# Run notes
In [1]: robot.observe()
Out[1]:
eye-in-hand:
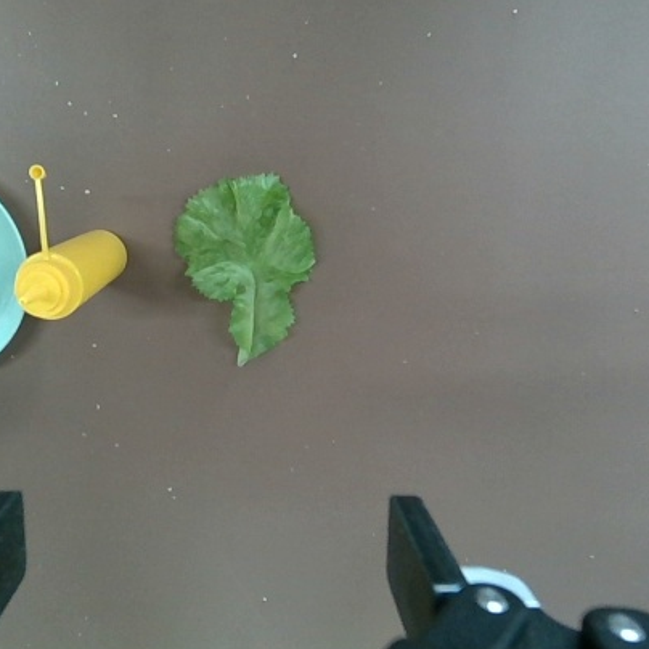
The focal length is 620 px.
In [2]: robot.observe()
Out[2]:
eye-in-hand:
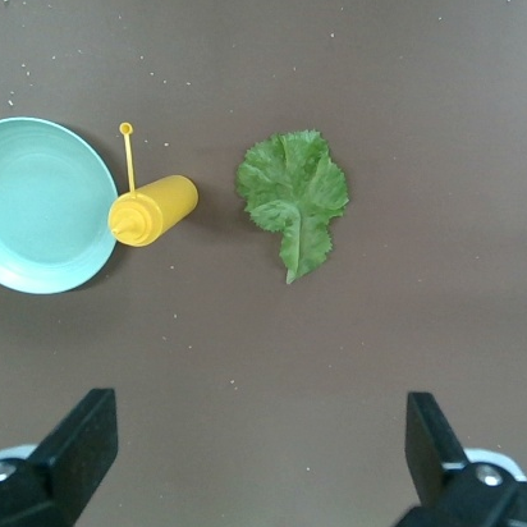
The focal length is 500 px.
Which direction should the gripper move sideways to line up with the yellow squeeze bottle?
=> left
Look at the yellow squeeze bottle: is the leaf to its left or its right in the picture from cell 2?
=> right
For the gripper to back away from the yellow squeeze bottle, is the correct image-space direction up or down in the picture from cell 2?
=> down
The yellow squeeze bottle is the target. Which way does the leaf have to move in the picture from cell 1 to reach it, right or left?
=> left
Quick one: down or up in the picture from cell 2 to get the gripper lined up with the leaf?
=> up
